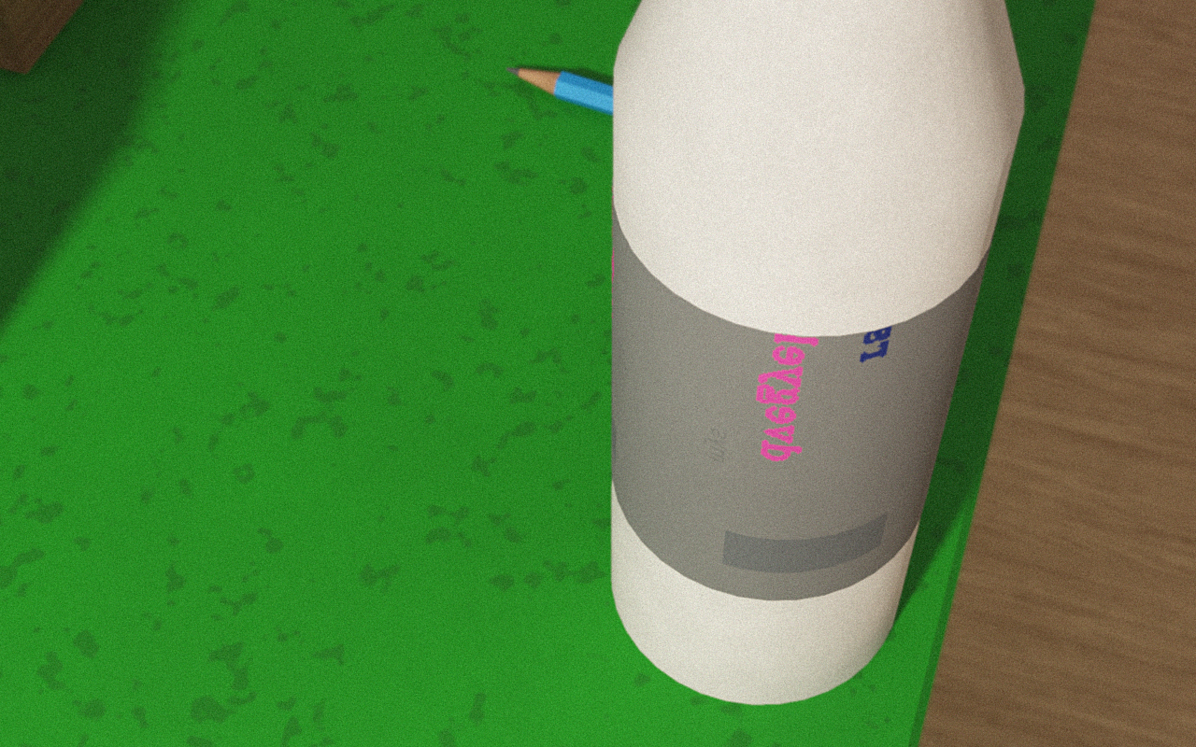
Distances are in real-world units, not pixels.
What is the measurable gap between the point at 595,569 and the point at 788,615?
58mm

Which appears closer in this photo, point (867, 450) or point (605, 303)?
point (867, 450)

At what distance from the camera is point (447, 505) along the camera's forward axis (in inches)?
14.79

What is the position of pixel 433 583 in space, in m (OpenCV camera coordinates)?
(-0.034, 0.044, 0.364)

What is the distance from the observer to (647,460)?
30.1 cm

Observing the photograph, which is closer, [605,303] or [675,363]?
[675,363]

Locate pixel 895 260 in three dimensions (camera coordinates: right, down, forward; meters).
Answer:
(0.042, -0.016, 0.245)

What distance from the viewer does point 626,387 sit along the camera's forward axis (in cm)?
29.5

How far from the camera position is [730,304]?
0.255 m

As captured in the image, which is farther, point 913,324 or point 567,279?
point 567,279

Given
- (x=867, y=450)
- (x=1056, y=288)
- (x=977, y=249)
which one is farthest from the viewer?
(x=1056, y=288)

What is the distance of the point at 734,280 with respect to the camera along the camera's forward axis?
0.250 meters

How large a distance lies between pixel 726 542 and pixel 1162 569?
866 millimetres

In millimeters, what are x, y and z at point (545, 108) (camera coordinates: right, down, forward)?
(-14, -69, 452)

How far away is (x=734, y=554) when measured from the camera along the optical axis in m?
0.305

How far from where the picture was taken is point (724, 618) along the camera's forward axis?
0.323 m

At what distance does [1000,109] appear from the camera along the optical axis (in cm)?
24.2

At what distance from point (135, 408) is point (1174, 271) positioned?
1.006 m

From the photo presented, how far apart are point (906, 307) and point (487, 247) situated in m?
0.183

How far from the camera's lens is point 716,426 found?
0.279 meters

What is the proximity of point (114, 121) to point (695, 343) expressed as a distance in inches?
9.38

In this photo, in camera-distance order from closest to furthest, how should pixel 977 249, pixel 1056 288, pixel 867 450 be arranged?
pixel 977 249, pixel 867 450, pixel 1056 288

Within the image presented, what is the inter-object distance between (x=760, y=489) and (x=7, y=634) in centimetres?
16.6
